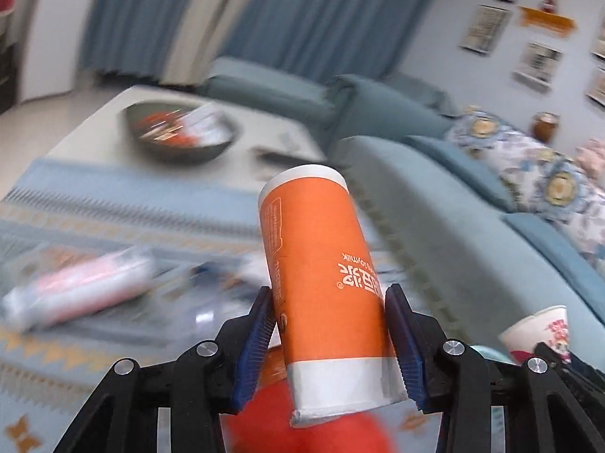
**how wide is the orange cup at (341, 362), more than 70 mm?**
No.

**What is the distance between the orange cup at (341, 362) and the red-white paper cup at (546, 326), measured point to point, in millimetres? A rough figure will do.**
293

